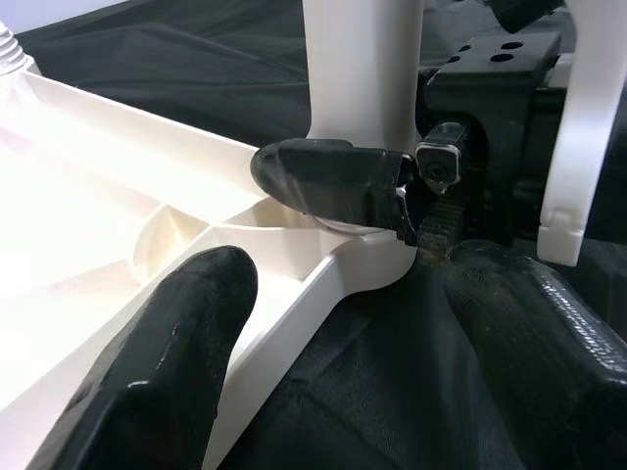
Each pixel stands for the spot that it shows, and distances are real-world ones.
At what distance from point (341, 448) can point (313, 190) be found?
9.0 centimetres

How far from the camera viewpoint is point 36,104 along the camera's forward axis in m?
0.28

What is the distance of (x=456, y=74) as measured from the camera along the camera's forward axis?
10.2cm

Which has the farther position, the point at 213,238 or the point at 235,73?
the point at 235,73

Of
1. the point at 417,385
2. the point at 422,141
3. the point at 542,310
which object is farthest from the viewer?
the point at 417,385

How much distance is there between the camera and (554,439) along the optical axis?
60 mm

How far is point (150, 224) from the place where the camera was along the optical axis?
17.8 cm

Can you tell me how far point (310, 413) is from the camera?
0.15 meters

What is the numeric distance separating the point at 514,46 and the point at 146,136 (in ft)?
0.60

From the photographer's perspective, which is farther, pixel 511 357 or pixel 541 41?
pixel 541 41

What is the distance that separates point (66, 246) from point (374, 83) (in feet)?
0.56

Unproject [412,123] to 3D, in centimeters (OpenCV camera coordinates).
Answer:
(3.4, -3.8, 13.9)

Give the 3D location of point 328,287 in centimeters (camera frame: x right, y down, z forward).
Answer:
(0.5, 2.1, 15.3)

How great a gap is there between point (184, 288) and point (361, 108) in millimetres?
85

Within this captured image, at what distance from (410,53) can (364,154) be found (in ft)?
0.13

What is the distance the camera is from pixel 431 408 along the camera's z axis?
0.14 meters

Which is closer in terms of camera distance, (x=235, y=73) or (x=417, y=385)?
(x=417, y=385)

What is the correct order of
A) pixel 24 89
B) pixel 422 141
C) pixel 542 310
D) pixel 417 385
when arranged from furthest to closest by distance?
1. pixel 24 89
2. pixel 417 385
3. pixel 422 141
4. pixel 542 310

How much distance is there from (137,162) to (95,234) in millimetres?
47

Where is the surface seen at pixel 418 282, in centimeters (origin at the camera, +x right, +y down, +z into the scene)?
(4.7, 2.3, 18.2)

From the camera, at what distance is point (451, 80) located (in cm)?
10.2

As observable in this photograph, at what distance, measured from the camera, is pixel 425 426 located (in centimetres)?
14.0

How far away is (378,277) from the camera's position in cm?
16.7
